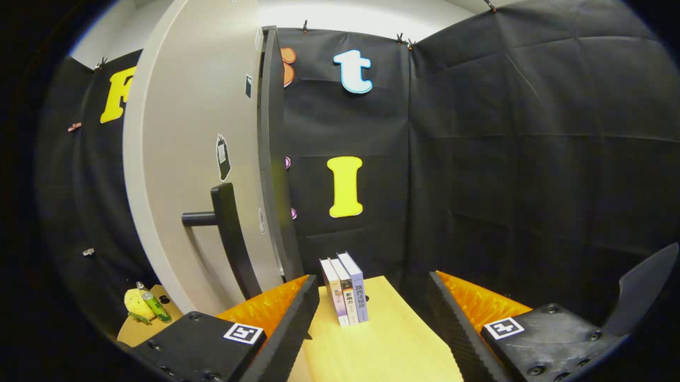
Does point (362, 113) fall at a range of less than 60 cm from the camera?
=> Nope
How far does point (309, 230) sit from point (507, 49) (cm)? Just the number.
=> 126
ok so point (507, 49) and point (333, 162), which one is further away from the camera in this shot
=> point (333, 162)
